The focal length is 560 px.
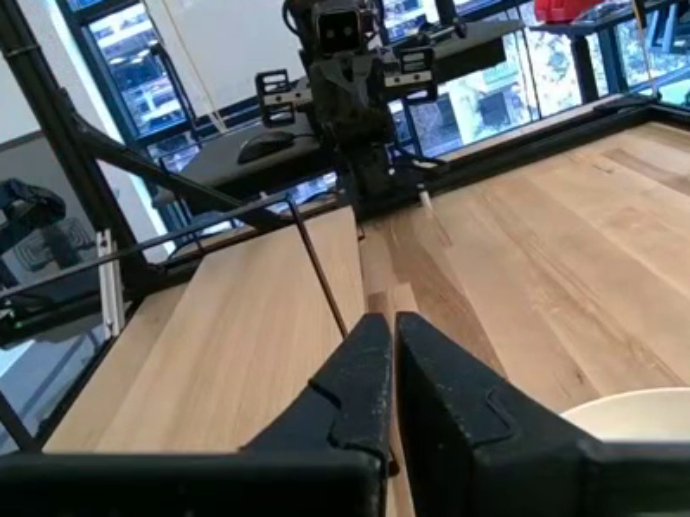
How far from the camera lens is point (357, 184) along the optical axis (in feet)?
2.483

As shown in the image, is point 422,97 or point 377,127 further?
point 377,127

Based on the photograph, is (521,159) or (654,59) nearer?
(521,159)

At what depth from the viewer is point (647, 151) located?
0.642 metres

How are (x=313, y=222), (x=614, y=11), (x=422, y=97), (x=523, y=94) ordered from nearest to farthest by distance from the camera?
1. (x=422, y=97)
2. (x=313, y=222)
3. (x=614, y=11)
4. (x=523, y=94)

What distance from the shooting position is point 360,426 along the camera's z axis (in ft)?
0.209

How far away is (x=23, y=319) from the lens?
0.840 metres

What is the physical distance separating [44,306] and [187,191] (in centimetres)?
32.0

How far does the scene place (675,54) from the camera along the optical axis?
231.5 cm

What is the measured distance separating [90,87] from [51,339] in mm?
2993

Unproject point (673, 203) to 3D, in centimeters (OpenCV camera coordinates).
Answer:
(30.0, -5.1, 51.3)

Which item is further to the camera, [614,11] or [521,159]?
[614,11]

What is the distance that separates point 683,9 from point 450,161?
1976 millimetres

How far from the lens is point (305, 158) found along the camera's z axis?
1048mm

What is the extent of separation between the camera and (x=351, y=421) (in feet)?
0.212

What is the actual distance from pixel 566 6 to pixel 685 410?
258.1 cm

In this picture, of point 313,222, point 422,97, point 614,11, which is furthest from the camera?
point 614,11

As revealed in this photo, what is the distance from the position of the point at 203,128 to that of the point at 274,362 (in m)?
3.041

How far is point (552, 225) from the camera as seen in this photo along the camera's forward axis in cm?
55.6

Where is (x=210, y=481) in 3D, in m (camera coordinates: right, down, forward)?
(-0.009, 0.014, 0.035)

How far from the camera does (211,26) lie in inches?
119.86

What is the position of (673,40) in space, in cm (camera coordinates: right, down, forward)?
(133.1, -88.4, 224.9)

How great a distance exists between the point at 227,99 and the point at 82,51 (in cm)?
100.4
